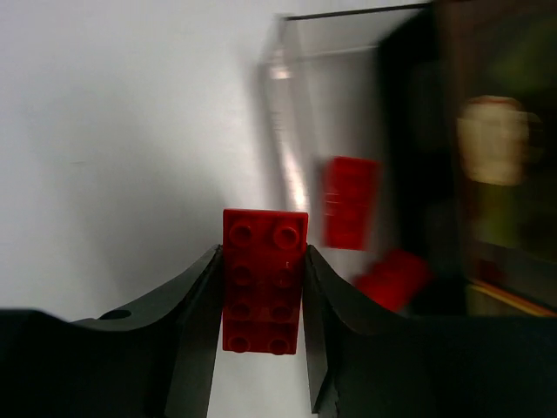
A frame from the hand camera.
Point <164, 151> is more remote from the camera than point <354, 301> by 153 mm.
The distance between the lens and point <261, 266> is 131 mm.
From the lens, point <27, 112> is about 219 mm away.
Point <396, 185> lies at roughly 272 mm from the camera.
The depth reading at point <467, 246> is 201 mm.
